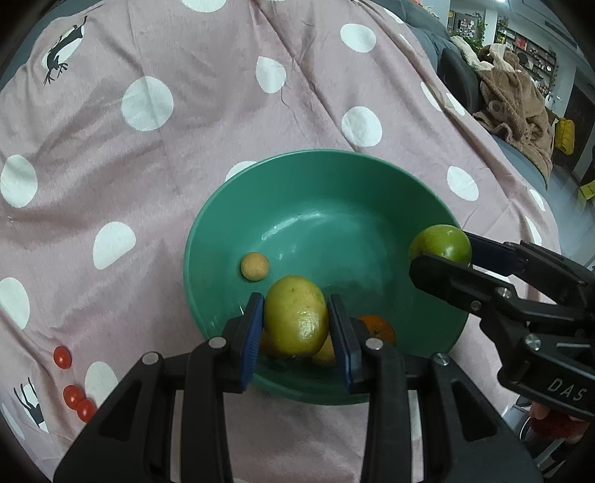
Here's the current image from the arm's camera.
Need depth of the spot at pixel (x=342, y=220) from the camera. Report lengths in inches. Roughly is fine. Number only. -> 10
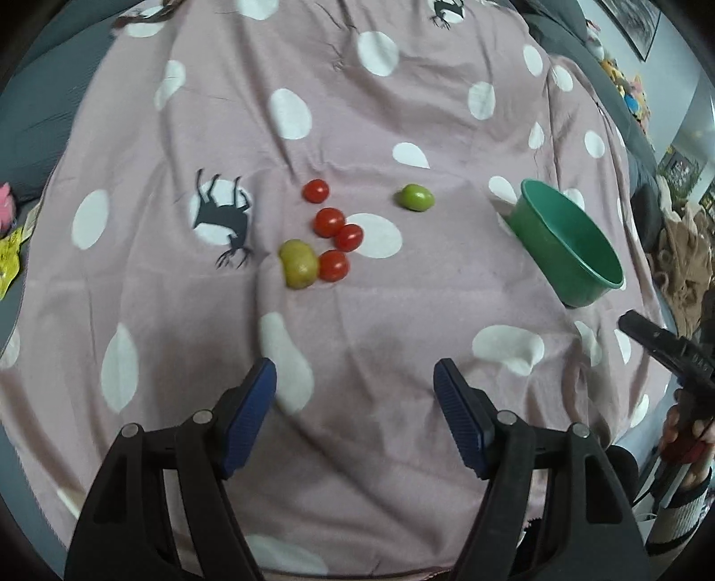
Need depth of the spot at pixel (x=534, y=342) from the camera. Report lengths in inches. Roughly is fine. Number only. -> 8
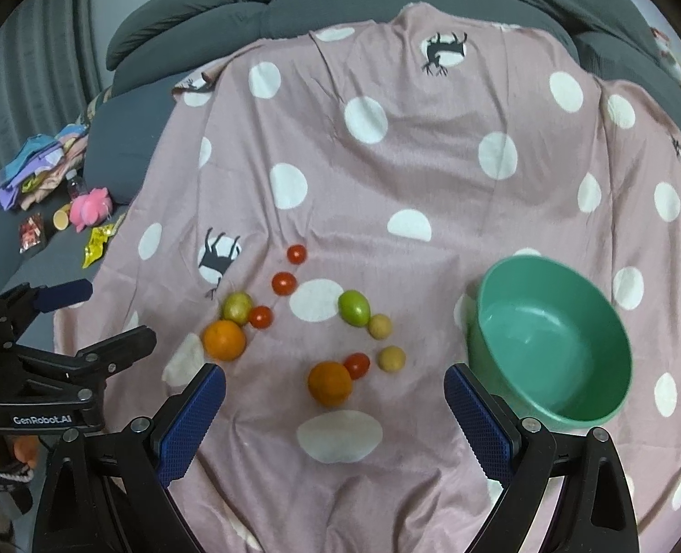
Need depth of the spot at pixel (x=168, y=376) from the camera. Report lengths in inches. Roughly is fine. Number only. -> 9
